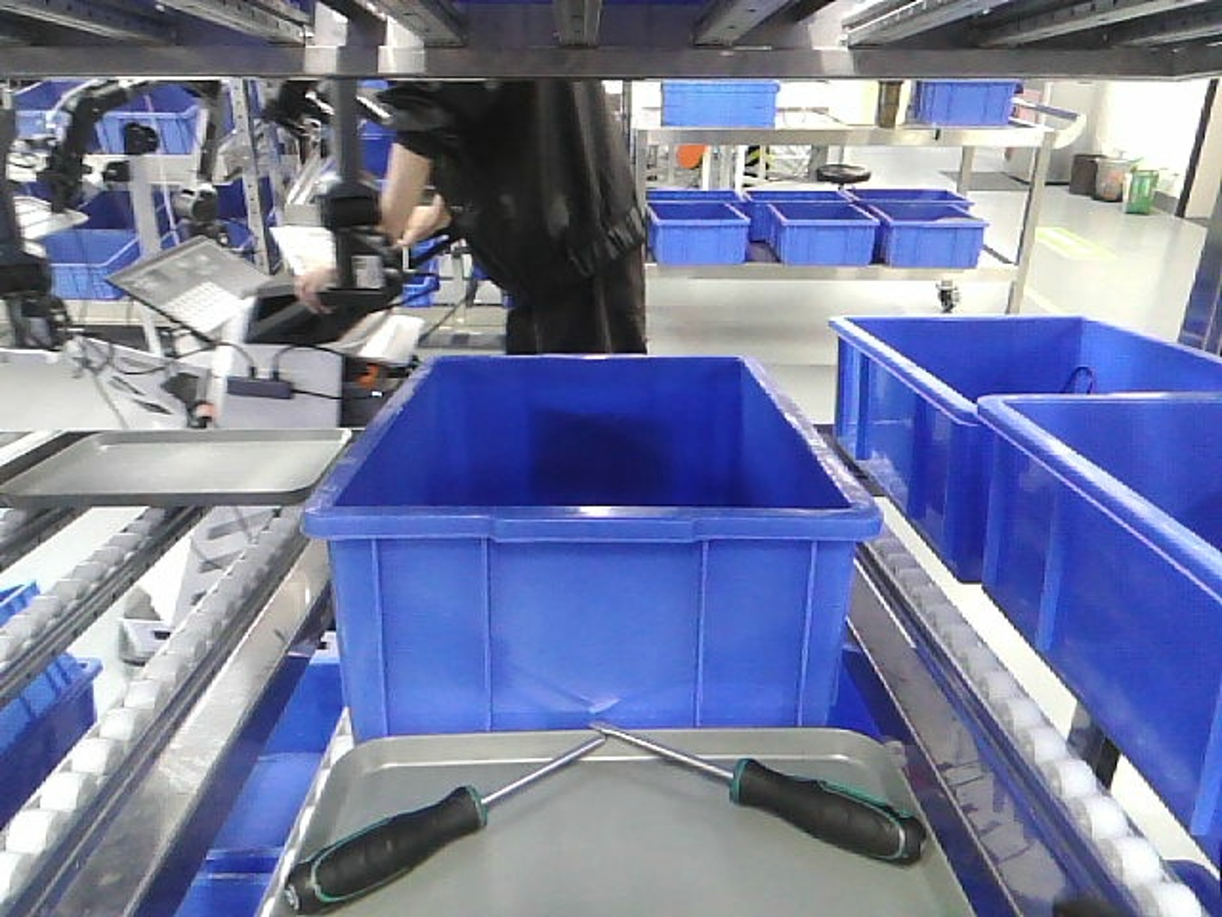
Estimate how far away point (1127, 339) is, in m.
1.125
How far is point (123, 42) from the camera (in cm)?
104.2
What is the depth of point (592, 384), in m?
1.011
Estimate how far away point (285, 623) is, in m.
0.753
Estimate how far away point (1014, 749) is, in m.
0.658
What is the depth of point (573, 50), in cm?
104.2
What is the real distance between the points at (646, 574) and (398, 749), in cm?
19.8
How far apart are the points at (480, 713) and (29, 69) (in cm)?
91.8
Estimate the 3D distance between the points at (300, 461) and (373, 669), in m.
0.654
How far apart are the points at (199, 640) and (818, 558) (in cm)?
52.0
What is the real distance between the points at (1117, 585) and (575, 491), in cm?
56.8
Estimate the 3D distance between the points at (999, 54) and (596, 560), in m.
0.844
